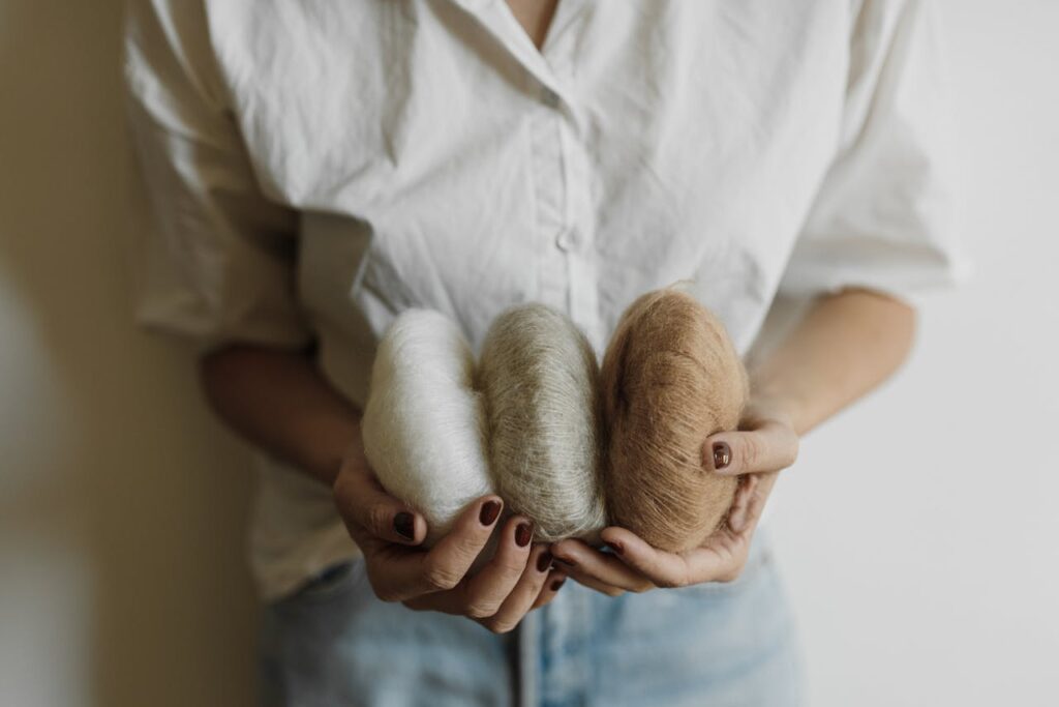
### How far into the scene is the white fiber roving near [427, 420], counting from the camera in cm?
66.7

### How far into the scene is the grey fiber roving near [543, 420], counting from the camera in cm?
65.7

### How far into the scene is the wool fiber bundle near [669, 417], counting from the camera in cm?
65.0

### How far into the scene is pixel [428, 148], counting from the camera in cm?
80.6

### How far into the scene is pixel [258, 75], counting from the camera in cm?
81.5

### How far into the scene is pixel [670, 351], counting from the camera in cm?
65.4

